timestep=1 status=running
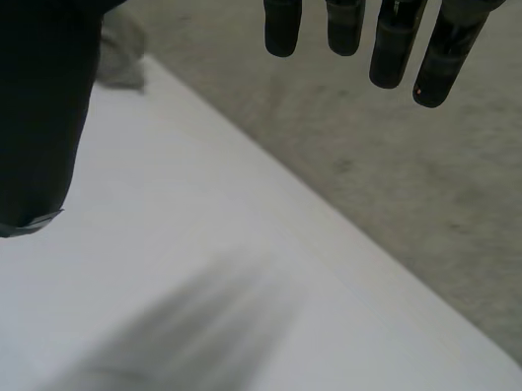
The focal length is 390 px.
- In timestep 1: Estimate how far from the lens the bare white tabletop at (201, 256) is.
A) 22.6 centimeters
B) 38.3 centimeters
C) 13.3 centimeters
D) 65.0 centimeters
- B)
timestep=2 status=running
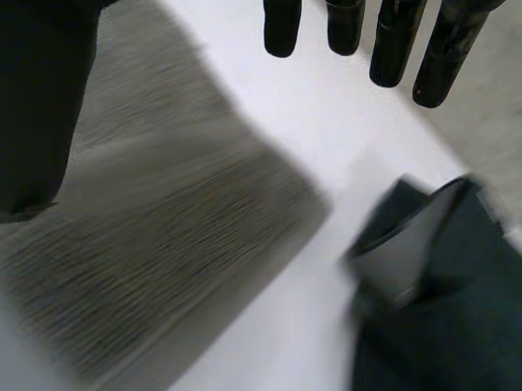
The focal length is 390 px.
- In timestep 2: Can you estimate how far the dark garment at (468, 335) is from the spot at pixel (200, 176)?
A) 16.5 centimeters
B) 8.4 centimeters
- A)
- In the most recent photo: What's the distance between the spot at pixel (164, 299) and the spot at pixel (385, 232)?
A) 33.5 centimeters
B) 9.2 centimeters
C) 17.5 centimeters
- C)
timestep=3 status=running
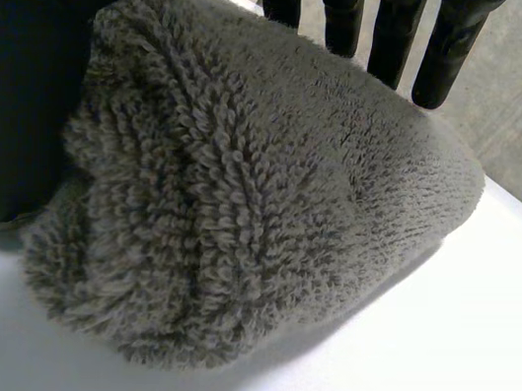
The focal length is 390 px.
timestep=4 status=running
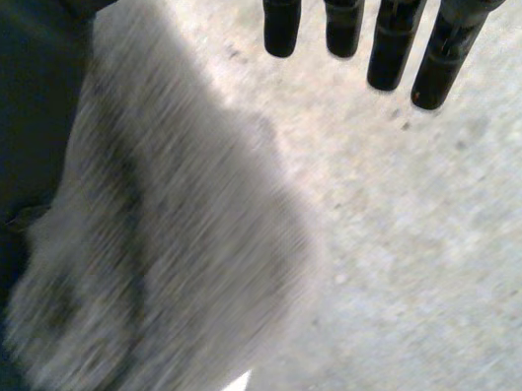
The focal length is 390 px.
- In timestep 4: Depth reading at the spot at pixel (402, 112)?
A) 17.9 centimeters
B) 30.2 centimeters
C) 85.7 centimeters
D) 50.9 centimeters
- D)
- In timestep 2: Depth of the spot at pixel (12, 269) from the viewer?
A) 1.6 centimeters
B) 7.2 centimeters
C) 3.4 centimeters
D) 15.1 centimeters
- D)
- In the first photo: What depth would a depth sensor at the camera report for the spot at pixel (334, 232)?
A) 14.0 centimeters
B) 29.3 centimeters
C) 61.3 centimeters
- C)
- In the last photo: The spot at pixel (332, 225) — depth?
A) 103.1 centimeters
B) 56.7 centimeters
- B)
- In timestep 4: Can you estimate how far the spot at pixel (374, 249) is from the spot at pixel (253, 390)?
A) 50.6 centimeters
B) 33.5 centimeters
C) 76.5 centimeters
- B)
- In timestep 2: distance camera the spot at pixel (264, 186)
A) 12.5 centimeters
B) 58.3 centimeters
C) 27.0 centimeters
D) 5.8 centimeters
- C)
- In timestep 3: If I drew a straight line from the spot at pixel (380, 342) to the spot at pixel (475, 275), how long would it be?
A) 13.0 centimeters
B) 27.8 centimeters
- A)
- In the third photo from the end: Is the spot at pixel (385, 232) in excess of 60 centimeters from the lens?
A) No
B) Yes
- A)
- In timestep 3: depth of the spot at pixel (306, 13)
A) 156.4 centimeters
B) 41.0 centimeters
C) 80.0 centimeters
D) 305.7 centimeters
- C)
